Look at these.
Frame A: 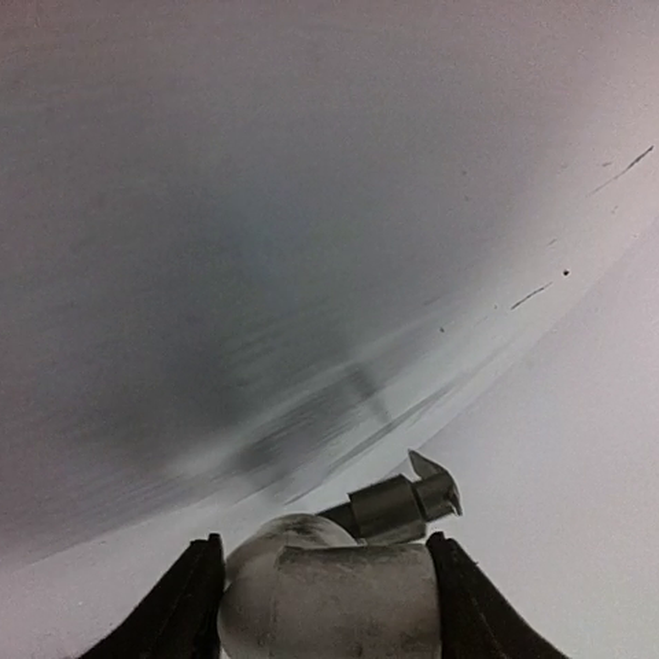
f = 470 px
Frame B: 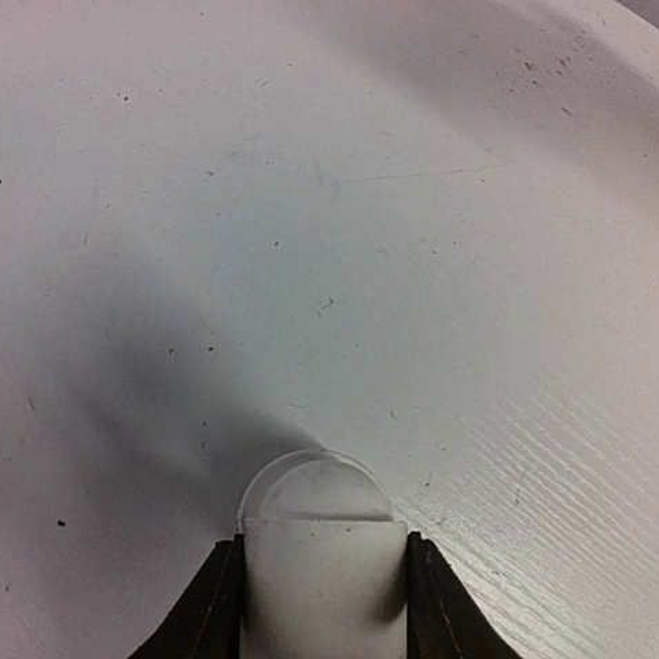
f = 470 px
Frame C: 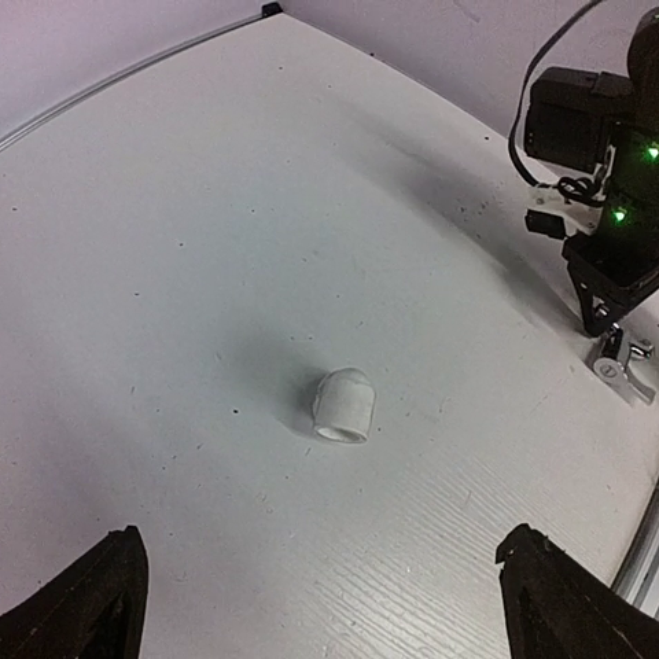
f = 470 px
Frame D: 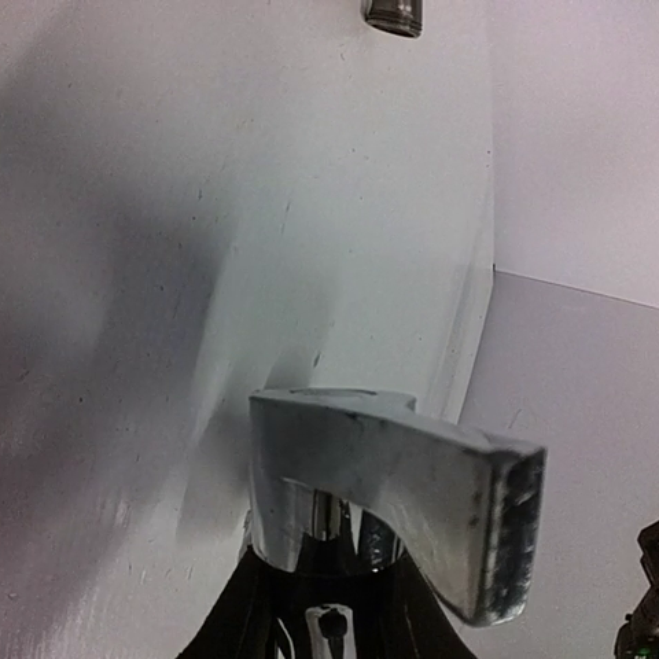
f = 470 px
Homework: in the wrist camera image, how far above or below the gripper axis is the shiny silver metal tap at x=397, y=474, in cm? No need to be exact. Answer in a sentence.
Relative to where the jaws point in the wrist view, the shiny silver metal tap at x=397, y=474 is 4 cm up.
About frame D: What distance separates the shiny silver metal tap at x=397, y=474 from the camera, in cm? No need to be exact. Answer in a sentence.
From where the picture was taken, the shiny silver metal tap at x=397, y=474 is about 6 cm away.
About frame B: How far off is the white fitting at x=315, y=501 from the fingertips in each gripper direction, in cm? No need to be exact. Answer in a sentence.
To touch the white fitting at x=315, y=501, the robot must shift its gripper 0 cm to the left, 2 cm up and 0 cm back.
